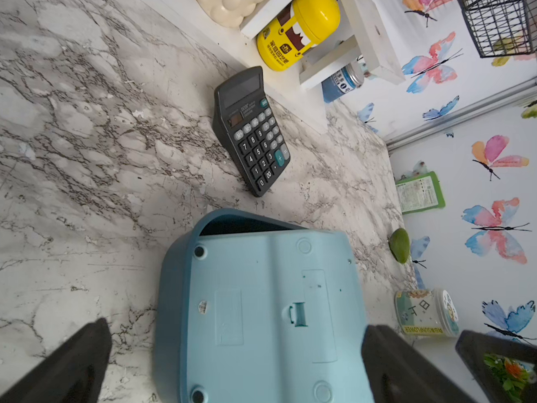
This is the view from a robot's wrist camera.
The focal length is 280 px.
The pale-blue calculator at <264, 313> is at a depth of 0.19 meters.
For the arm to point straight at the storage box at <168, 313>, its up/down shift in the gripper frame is 0.09 meters down.
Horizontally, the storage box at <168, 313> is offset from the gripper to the left.
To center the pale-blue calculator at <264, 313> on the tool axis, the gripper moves 0.02 meters right and 0.08 meters down.
